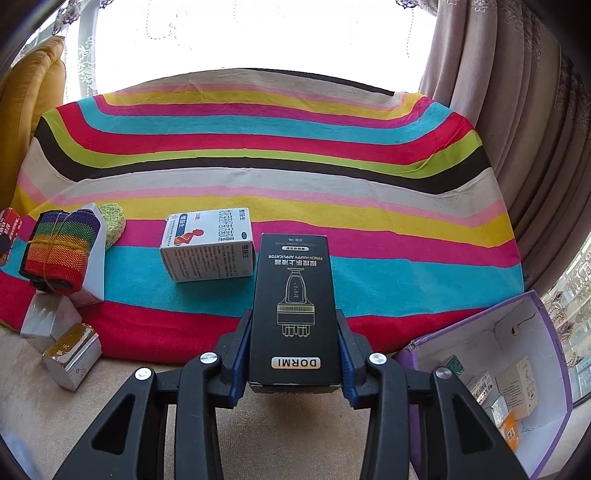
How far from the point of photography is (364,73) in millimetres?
451

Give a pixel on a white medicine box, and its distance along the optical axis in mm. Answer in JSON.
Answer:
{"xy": [211, 247], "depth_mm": 146}

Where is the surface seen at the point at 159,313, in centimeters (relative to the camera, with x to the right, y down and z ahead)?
(-9.7, 4.2, 14.4)

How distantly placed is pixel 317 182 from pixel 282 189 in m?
0.054

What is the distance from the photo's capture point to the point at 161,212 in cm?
22.3

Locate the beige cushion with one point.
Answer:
(55,406)

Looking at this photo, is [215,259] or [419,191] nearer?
[215,259]

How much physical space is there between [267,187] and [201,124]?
280 mm

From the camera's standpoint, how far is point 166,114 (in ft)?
1.264

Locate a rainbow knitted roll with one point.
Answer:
(59, 251)

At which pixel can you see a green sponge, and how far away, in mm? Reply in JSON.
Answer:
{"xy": [113, 223], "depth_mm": 182}

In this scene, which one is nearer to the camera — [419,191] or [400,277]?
[400,277]

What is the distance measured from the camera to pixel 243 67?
1.406 ft

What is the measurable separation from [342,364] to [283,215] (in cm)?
18.0

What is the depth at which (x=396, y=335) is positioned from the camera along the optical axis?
0.500ft

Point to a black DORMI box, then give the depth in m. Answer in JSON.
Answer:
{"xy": [294, 307], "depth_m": 0.094}

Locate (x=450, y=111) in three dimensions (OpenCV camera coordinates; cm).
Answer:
(32.6, -29.6, 31.2)

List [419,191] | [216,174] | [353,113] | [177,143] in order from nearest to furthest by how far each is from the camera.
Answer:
1. [216,174]
2. [419,191]
3. [177,143]
4. [353,113]

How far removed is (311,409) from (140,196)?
296 millimetres

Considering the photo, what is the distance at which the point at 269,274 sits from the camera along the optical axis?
4.17 inches

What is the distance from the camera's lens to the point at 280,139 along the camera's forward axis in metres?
0.399

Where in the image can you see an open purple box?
(517,332)

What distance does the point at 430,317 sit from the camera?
0.537 ft
